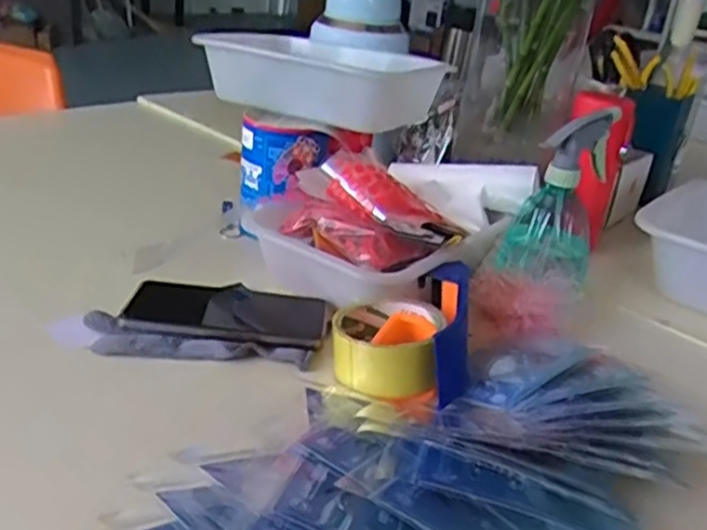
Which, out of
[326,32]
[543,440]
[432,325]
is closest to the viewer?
[543,440]

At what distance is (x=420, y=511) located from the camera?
0.396 m

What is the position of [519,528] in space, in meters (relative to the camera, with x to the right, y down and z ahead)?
(0.091, 0.144, 0.403)

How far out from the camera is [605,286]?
0.753 metres

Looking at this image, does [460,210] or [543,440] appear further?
[460,210]

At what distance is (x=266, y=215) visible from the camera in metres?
0.702

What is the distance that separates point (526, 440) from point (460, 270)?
0.618 feet

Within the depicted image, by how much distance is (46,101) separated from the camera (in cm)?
116.4

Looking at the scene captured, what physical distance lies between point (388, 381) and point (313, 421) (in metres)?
0.081

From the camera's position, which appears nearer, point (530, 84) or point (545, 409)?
point (545, 409)

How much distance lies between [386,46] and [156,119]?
0.379m

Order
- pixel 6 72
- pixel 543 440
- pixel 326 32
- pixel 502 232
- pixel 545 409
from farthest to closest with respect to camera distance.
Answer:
1. pixel 6 72
2. pixel 326 32
3. pixel 502 232
4. pixel 545 409
5. pixel 543 440

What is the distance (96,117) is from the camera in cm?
108.9

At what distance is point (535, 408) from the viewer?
1.677 feet

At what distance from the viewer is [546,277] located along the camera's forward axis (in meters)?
0.669

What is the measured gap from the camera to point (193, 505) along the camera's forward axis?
0.397 metres

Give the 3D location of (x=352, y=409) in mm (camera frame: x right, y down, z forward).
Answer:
(-1, 100, 510)

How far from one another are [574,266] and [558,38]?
0.766 feet

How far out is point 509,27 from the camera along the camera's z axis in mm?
800

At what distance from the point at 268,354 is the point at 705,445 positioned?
12.53 inches

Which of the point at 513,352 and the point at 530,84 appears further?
the point at 530,84

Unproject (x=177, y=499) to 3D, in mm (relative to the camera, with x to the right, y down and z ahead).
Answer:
(-95, 127, 398)

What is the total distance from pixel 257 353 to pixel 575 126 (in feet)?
1.081
